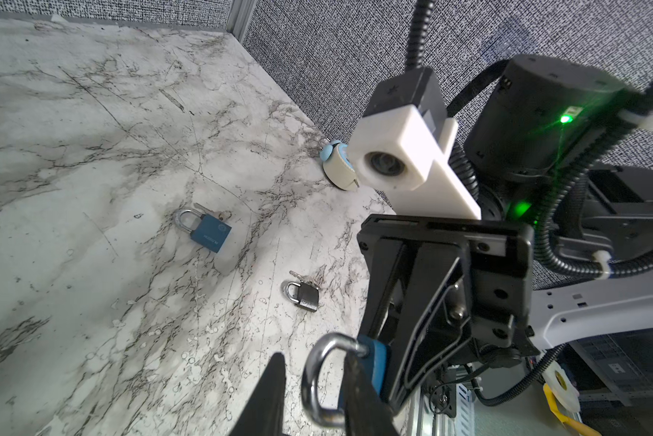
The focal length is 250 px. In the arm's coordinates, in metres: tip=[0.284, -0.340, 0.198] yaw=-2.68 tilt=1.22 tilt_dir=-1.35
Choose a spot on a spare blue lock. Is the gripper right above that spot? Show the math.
Spare blue lock: at (209, 231)
Spot straight below the gripper: (310, 367)
Offset right in the image ≈ -0.031 m
Offset up in the image ≈ 0.160 m
Image right, in the arm's axes = (cos(yaw), sin(yaw)) = (cos(-2.68), sin(-2.68)) = (-0.895, -0.445)
Image up, in the arm's axes = (-sin(yaw), cos(yaw)) = (0.445, -0.895)
Move = offset right * image right + offset up * image up = -0.031 * (-0.895, -0.445) + 0.160 * (0.445, -0.895) = (0.099, -0.129) m
Goal = tip + move = (0.284, -0.340) + (0.099, -0.129) = (0.383, -0.469) m
Length of the move = sqrt(0.099^2 + (-0.129)^2) = 0.163 m
Lined up (within 0.02 m)? 0.163 >= 0.02, so no
